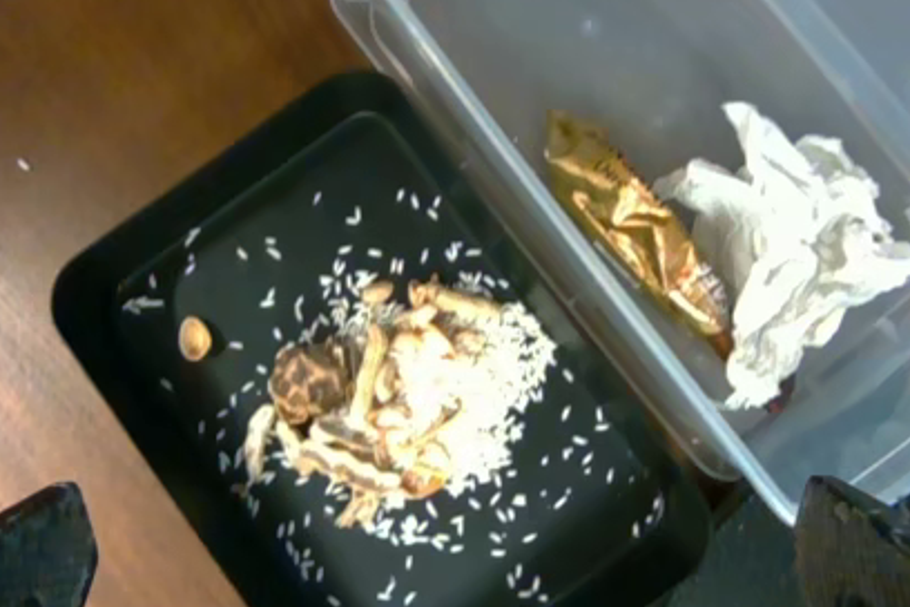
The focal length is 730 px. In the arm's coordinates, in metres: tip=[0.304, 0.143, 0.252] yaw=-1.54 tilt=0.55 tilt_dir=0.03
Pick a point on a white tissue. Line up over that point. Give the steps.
White tissue: pixel (792, 230)
Where the gripper would land: (447, 384)
Gap right in the image ≈ 0.148 m
Gap up in the image ≈ 0.070 m
Image right, in the arm's axes = (cos(yaw), sin(yaw)) = (cos(-1.54), sin(-1.54)) = (0.031, -1.000)
Image up, in the arm's axes = (-sin(yaw), cos(yaw)) = (1.000, 0.031)
Move = gap right × image right + gap up × image up = 0.148 × (0.031, -1.000) + 0.070 × (1.000, 0.031) = (0.075, -0.146) m
New position = tip + move = (0.304, 0.143) + (0.075, -0.146) = (0.379, -0.003) m
Distance to move = √(0.075² + (-0.146)²) = 0.164 m
Lined up already (within 0.02 m)? 0.164 ≥ 0.02, so no
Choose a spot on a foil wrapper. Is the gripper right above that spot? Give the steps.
Foil wrapper: pixel (605, 195)
Where the gripper would land: (447, 384)
Gap right in the image ≈ 0.072 m
Gap up in the image ≈ 0.089 m
Image right, in the arm's axes = (cos(yaw), sin(yaw)) = (cos(-1.54), sin(-1.54)) = (0.031, -1.000)
Image up, in the arm's axes = (-sin(yaw), cos(yaw)) = (1.000, 0.031)
Move = gap right × image right + gap up × image up = 0.072 × (0.031, -1.000) + 0.089 × (1.000, 0.031) = (0.091, -0.069) m
New position = tip + move = (0.304, 0.143) + (0.091, -0.069) = (0.395, 0.074) m
Distance to move = √(0.091² + (-0.069)²) = 0.114 m
Lined up (within 0.02 m)? 0.114 ≥ 0.02, so no
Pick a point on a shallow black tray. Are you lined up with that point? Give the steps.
Shallow black tray: pixel (342, 152)
Where the gripper would land: (447, 384)
Gap right in the image ≈ -0.054 m
Gap up in the image ≈ 0.114 m
Image right, in the arm's axes = (cos(yaw), sin(yaw)) = (cos(-1.54), sin(-1.54)) = (0.031, -1.000)
Image up, in the arm's axes = (-sin(yaw), cos(yaw)) = (1.000, 0.031)
Move = gap right × image right + gap up × image up = -0.054 × (0.031, -1.000) + 0.114 × (1.000, 0.031) = (0.112, 0.058) m
New position = tip + move = (0.304, 0.143) + (0.112, 0.058) = (0.416, 0.201) m
Distance to move = √(0.112² + 0.058²) = 0.126 m
Lined up (within 0.02 m)? 0.126 ≥ 0.02, so no
